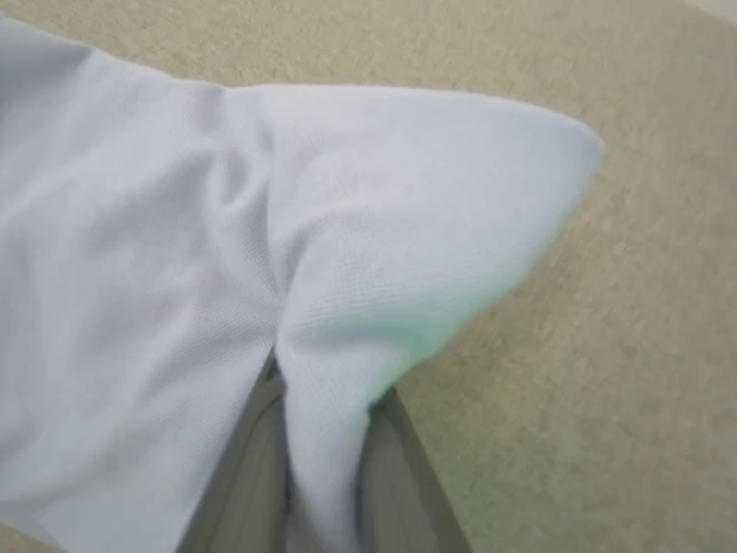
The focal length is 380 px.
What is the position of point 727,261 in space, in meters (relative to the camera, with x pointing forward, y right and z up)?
(0.151, 0.133, 0.005)

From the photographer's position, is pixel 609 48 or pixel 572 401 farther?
pixel 609 48

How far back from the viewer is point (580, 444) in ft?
0.41

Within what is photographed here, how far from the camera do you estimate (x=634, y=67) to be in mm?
199

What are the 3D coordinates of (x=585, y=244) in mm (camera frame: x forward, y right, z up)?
(152, 81, 12)

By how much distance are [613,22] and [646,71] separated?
3.9 centimetres

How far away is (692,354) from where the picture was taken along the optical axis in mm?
136

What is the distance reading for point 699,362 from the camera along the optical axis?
0.14m

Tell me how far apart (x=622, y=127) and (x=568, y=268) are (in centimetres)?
7.8

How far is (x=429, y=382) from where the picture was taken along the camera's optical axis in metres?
0.13

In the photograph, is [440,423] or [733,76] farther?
[733,76]

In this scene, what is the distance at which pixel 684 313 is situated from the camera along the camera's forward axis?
0.467 ft

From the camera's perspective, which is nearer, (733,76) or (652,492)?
(652,492)

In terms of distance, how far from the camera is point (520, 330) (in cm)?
13.8

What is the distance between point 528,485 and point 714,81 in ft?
0.69

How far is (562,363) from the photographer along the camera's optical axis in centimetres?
13.4

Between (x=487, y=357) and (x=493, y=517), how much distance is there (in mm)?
50

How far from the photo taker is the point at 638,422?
127 mm

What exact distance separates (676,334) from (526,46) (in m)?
0.15

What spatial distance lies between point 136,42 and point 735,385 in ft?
1.03

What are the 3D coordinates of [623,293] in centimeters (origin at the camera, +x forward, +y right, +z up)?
(14.5, 9.1, -0.6)
